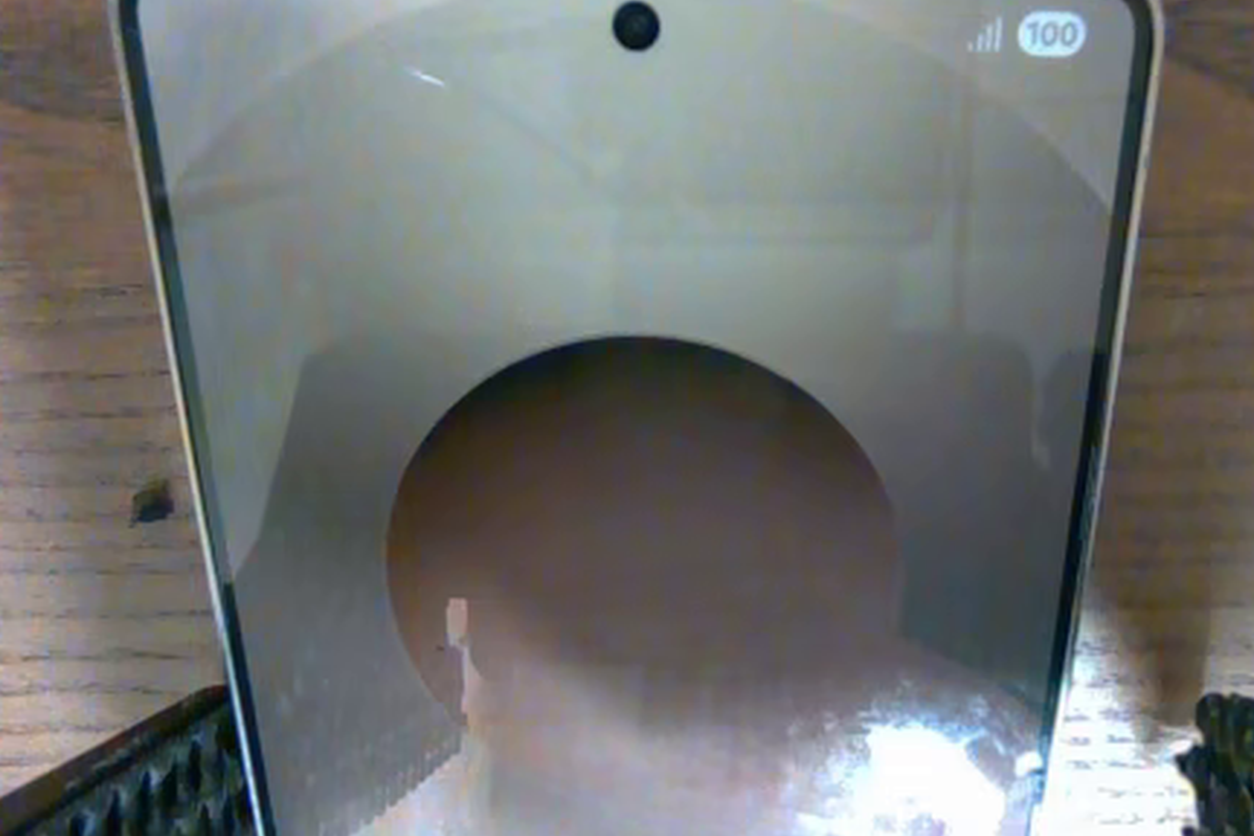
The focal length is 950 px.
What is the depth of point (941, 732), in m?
0.097
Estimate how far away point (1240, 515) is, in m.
0.094
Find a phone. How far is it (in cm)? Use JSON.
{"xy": [640, 227], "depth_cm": 7.8}
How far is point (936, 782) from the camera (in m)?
0.099
